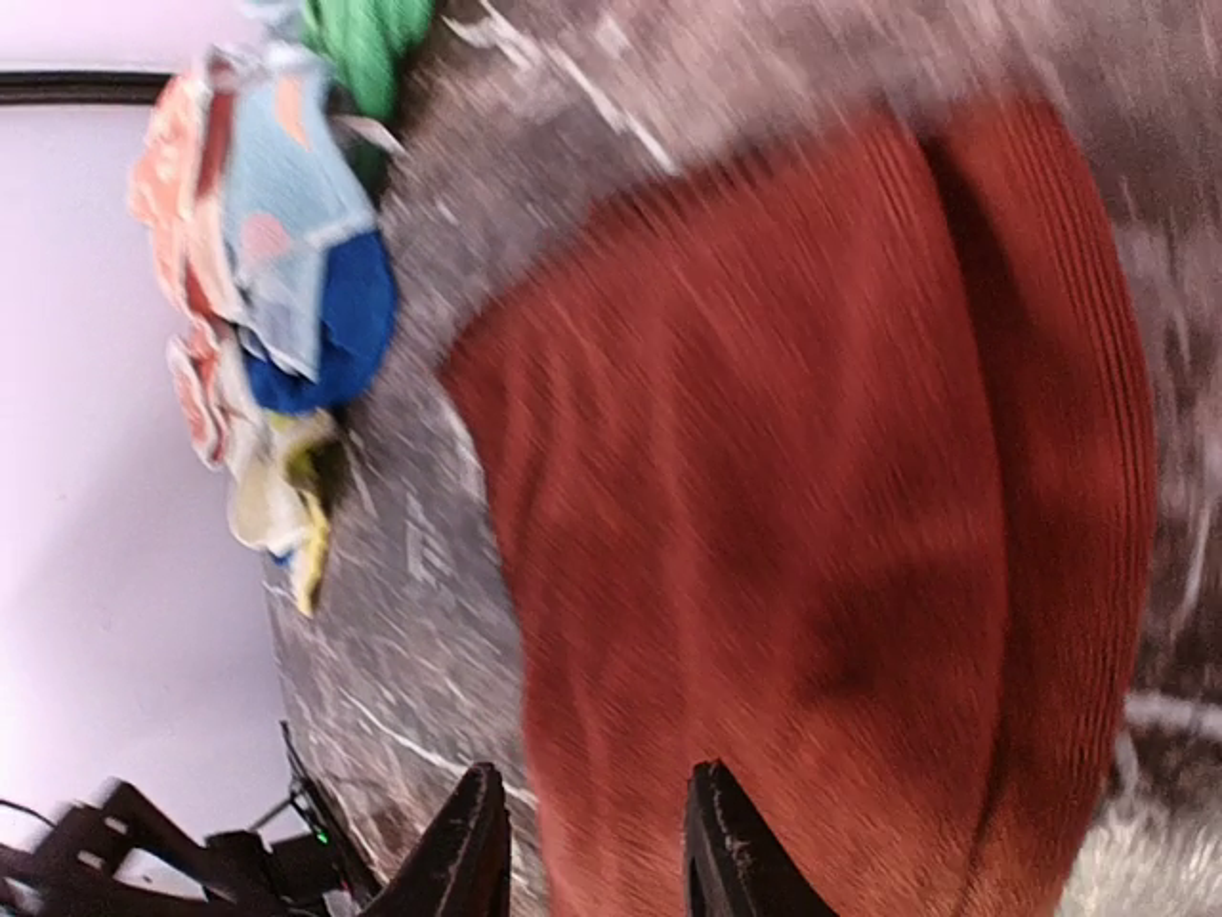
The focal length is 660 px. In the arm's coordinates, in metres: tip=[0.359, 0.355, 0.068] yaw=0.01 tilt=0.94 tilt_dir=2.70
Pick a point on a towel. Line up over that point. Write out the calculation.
Towel: pixel (739, 520)
Spot straight below the gripper: (768, 707)
Error right in the image ≈ -0.010 m
Error up in the image ≈ 0.037 m
Image right, in the arm's axes = (cos(yaw), sin(yaw)) = (cos(0.01), sin(0.01)) = (1.000, 0.010)
Image up, in the arm's axes = (-sin(yaw), cos(yaw)) = (-0.010, 1.000)
Move = error right × image right + error up × image up = -0.010 × (1.000, 0.010) + 0.037 × (-0.010, 1.000) = (-0.010, 0.037) m
Goal = tip + move = (0.359, 0.355) + (-0.010, 0.037) = (0.349, 0.392) m
Length of the move = √((-0.010)² + 0.037²) = 0.038 m
Lined up before the move (within 0.02 m)? 0.038 ≥ 0.02, so no
